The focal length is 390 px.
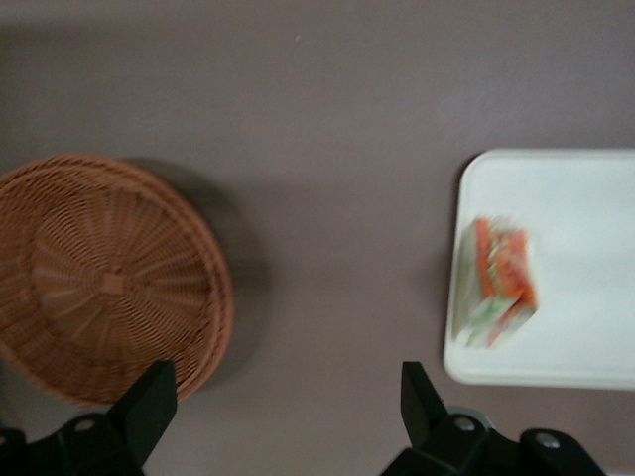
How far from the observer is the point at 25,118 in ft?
1.359

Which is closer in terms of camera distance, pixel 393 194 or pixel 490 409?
pixel 393 194

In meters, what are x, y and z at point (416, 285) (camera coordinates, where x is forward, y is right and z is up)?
(0.436, 0.109, -0.047)

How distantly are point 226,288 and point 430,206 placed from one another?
23.1 centimetres

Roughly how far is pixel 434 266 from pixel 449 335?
0.088m

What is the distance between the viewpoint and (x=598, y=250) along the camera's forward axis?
412mm

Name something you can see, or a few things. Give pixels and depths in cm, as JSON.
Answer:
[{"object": "basket", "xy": [105, 272], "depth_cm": 44.7}, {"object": "sandwich", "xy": [494, 282], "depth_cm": 38.6}]

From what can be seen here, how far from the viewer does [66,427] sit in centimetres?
10.3

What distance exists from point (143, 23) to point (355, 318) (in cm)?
38.5

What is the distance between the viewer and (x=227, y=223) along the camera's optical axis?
16.93 inches

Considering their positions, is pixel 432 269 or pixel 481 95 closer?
pixel 481 95

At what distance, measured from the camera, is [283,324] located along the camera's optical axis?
0.458 metres

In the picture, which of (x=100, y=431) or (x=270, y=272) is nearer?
(x=100, y=431)

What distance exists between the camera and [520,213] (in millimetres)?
408

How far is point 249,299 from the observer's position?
452 mm

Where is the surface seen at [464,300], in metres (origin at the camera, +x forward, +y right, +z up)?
(0.428, 0.161, -0.064)

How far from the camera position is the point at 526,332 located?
0.440 m

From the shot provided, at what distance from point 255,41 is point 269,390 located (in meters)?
0.399
